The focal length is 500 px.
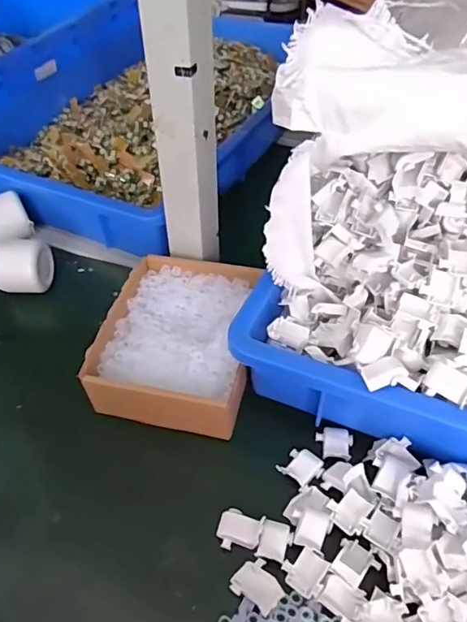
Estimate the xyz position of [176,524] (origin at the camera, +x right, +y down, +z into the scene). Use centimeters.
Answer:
(-4.5, 16.6, 37.3)

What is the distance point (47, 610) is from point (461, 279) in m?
0.382

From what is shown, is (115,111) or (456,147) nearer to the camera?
(456,147)

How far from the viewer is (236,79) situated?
79.9 cm

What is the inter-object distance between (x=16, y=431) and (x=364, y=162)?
38.1cm

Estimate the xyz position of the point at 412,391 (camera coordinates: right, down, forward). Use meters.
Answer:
(0.123, 0.058, 0.356)

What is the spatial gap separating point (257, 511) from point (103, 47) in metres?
0.808

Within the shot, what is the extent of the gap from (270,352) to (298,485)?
0.106 m

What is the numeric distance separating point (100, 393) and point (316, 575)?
0.222 m

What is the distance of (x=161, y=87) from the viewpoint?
41.4 cm

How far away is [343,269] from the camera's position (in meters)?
0.424

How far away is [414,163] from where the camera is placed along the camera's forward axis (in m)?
0.408

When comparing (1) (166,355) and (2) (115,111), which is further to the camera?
(2) (115,111)

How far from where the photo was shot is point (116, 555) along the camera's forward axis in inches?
14.14

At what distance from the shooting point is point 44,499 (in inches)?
15.28

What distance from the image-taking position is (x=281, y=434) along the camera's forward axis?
42.8 centimetres

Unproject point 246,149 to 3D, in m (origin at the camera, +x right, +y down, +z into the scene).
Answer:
(0.014, -0.203, 0.662)

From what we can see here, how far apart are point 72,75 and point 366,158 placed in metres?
0.632

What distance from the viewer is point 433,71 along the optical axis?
0.325m

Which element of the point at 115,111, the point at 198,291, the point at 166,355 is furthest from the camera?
the point at 115,111

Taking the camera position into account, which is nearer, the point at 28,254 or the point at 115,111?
the point at 28,254

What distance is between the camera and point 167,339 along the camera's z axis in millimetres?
459

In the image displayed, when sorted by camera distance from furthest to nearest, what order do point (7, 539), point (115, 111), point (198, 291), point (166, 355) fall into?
point (115, 111) > point (198, 291) > point (166, 355) > point (7, 539)
